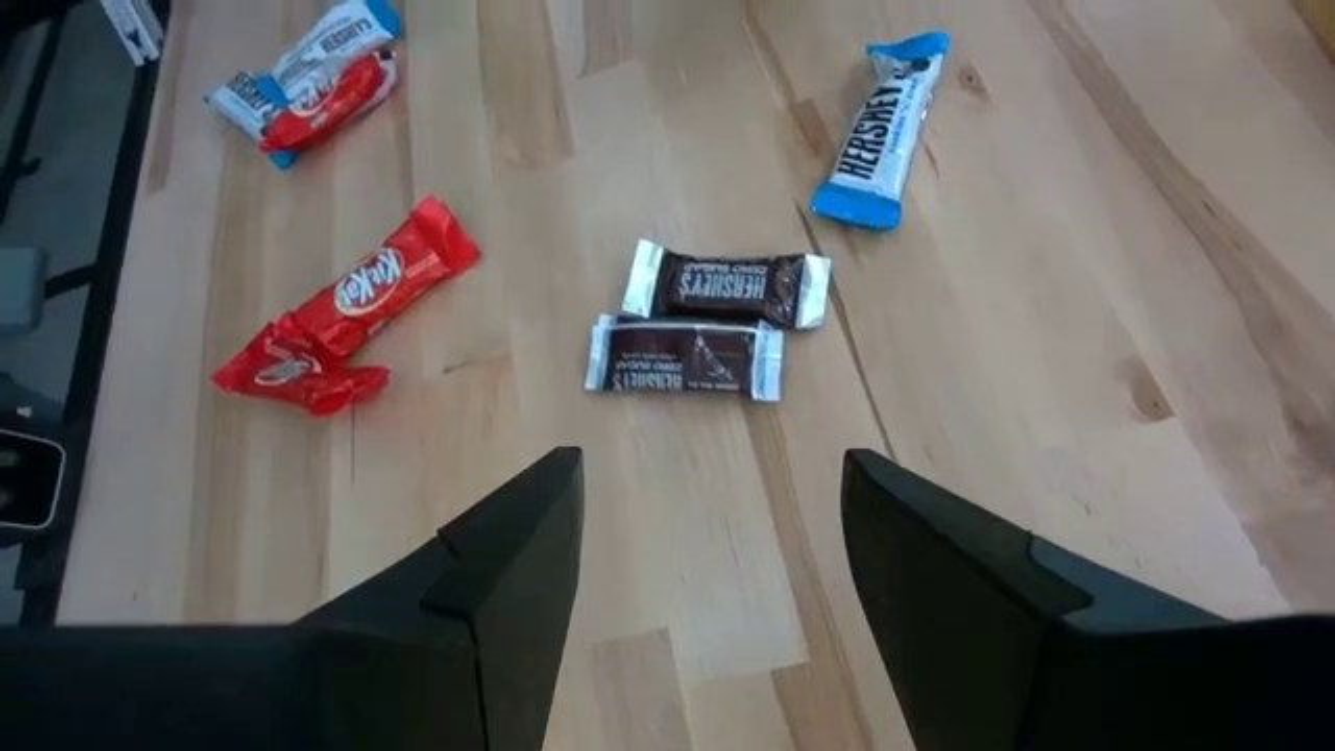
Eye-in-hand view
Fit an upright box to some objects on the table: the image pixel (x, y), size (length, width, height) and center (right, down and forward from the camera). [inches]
blue white chocolate bar: [866, 184]; [3.7, 1.3, 0.6]; [3.4, -3.9, 10.7] in

